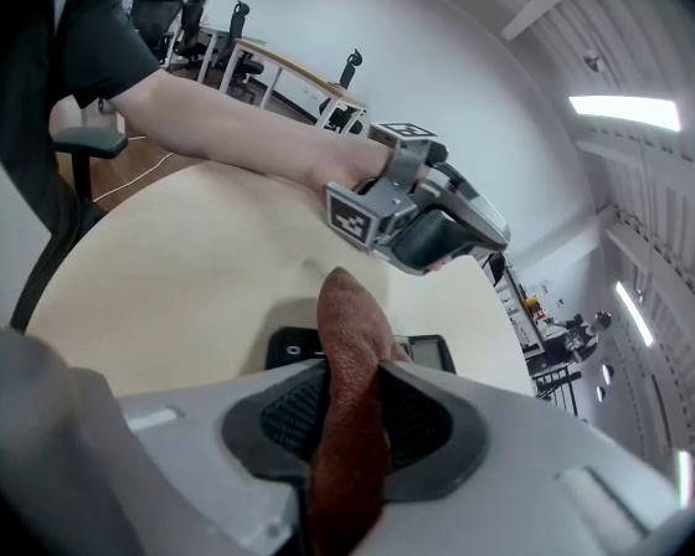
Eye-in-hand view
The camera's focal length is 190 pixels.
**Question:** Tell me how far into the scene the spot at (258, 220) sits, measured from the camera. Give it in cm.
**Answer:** 16.1

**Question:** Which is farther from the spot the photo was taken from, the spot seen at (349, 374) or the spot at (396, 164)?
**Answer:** spot at (396, 164)

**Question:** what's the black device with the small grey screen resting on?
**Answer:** the pale round table

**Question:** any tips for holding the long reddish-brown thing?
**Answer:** grip it gently around the middle

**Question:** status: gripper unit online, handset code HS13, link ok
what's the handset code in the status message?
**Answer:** HS13

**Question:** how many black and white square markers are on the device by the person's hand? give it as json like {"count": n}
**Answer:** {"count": 2}

